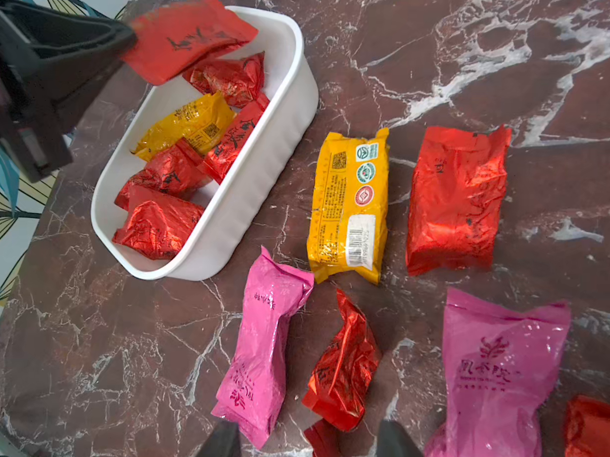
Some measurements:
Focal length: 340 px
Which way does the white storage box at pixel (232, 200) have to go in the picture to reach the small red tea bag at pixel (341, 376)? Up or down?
down

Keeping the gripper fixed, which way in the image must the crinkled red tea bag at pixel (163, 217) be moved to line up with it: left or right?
right

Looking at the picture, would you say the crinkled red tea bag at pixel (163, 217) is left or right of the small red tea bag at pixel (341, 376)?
left

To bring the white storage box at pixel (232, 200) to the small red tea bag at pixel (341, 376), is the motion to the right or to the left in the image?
right

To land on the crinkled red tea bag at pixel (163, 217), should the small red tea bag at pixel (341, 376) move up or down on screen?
up

